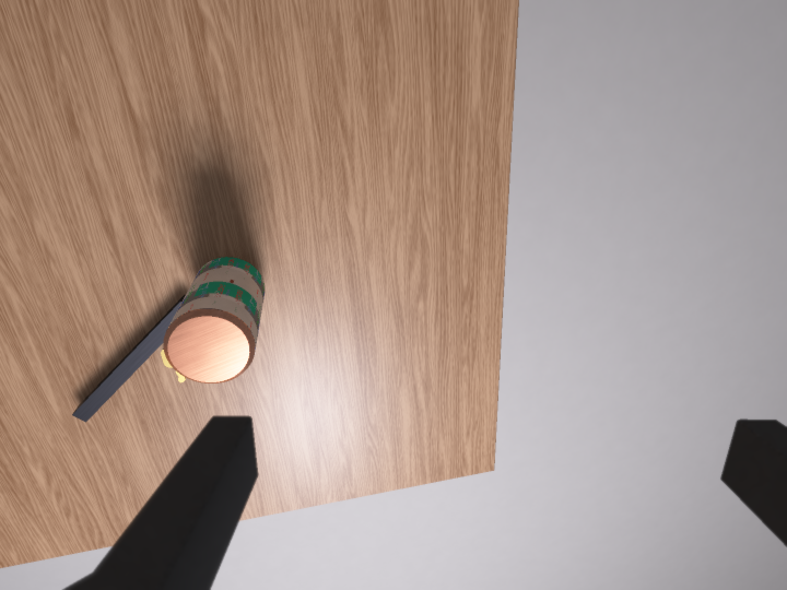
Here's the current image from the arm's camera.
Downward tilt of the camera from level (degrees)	63
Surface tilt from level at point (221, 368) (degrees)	0
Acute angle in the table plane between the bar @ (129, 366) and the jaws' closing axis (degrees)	43
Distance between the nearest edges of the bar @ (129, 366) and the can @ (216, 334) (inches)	0.2
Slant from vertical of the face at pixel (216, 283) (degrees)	0
